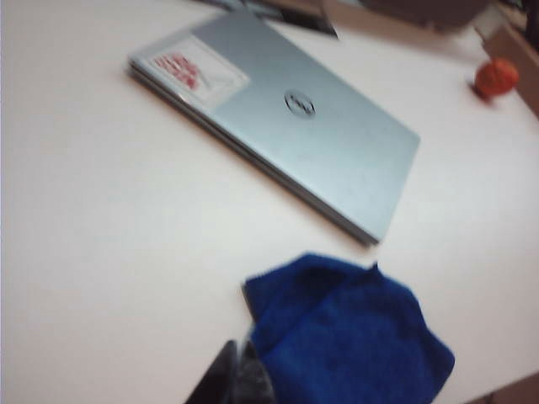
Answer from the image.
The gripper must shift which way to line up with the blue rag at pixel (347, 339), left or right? right
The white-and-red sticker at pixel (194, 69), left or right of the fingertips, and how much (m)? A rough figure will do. 0.08 m to the left
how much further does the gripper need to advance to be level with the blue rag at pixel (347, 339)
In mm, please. 157 mm
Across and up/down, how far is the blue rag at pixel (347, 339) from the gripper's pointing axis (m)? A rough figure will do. 0.07 m to the right; 0.17 m down
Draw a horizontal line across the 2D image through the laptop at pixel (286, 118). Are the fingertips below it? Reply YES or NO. YES
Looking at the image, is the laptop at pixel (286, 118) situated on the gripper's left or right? right
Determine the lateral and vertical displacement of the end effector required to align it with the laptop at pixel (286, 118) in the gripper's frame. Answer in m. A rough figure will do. 0.02 m to the right; 0.05 m down
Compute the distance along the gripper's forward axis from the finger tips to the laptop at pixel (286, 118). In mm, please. 366 mm
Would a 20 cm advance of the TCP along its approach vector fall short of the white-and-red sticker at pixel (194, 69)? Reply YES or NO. YES
